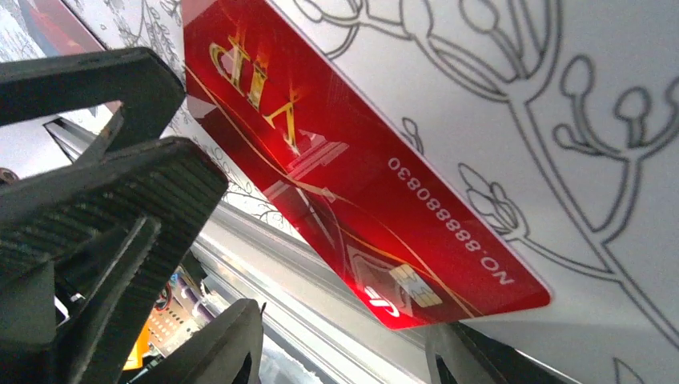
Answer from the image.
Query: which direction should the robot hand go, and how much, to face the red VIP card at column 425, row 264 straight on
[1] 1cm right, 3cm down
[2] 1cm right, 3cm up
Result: 2
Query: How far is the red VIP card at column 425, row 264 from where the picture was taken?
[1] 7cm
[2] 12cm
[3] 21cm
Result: 1
